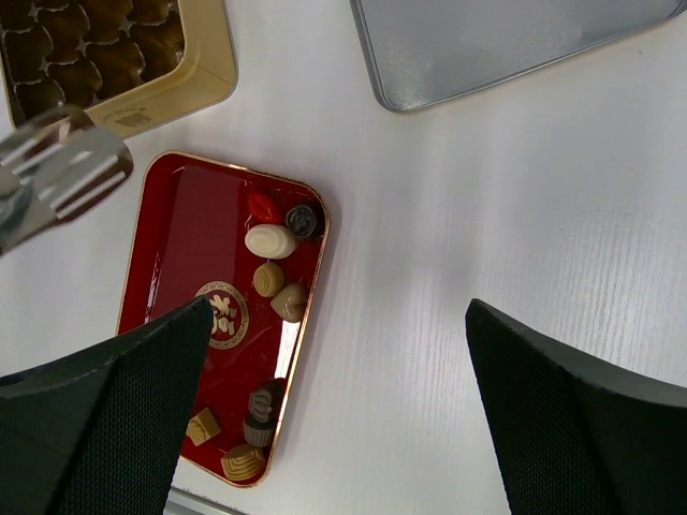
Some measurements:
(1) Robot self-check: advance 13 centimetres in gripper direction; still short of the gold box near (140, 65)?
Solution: Yes.
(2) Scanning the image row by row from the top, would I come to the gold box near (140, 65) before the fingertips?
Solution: Yes.
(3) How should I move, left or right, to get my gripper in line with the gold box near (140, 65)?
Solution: The gold box near (140, 65)? left.
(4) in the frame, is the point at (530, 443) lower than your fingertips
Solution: Yes.
